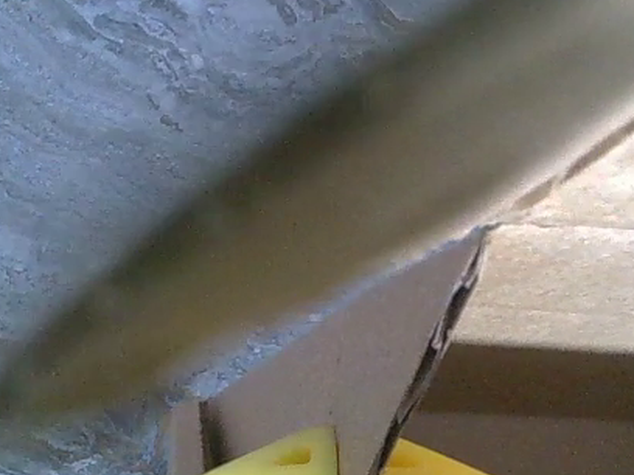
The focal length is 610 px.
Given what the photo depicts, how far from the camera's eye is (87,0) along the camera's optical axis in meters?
0.309

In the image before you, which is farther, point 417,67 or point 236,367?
point 417,67

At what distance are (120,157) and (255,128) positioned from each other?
0.221ft

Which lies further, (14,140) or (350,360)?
(14,140)

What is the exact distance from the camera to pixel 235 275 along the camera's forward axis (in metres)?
0.255

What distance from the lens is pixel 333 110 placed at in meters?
0.324

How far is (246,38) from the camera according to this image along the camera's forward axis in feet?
1.089

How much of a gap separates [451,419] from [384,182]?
0.415 ft

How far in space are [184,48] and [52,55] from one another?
0.063 m

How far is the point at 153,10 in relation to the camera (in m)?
0.320

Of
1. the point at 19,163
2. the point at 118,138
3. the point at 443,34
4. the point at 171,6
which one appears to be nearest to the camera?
the point at 19,163

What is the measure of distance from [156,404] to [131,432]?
12 millimetres

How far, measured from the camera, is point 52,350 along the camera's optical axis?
0.216m

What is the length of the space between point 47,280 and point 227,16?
0.599 feet

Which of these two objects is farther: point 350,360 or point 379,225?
point 379,225

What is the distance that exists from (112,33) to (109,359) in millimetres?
169

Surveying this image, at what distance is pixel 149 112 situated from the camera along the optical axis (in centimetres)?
28.5

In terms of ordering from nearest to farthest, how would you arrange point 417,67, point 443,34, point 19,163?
point 19,163, point 417,67, point 443,34

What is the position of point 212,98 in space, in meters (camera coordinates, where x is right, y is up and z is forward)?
(-0.052, 0.069, 0.302)

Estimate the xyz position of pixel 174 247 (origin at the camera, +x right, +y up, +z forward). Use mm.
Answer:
(-58, -4, 253)

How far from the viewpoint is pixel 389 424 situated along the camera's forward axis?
0.239 feet

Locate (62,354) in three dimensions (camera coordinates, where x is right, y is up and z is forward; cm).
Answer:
(-9.0, -4.1, 21.7)

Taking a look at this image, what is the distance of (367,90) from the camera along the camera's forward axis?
341 mm
